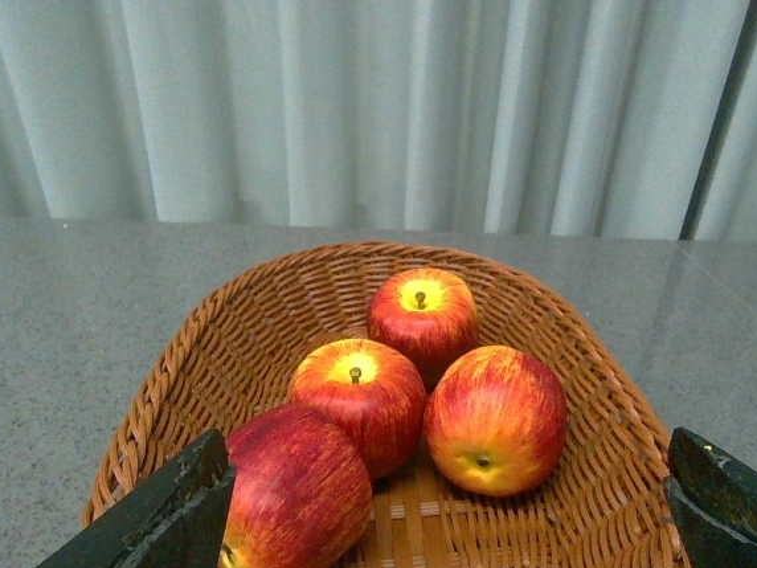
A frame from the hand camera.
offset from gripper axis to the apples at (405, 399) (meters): left 0.002; down 0.086
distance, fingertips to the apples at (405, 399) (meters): 0.149
